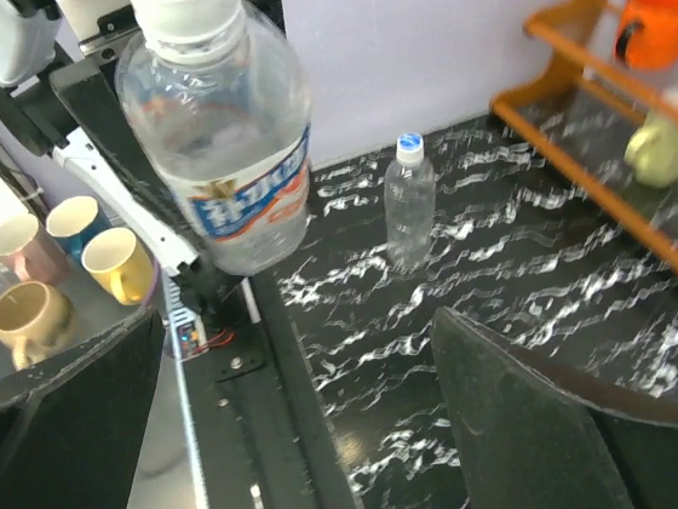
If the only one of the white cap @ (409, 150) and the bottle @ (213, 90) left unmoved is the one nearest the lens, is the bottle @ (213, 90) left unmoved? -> yes
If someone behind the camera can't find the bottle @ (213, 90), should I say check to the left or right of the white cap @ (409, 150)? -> left
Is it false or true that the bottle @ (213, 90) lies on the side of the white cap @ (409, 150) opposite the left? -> false
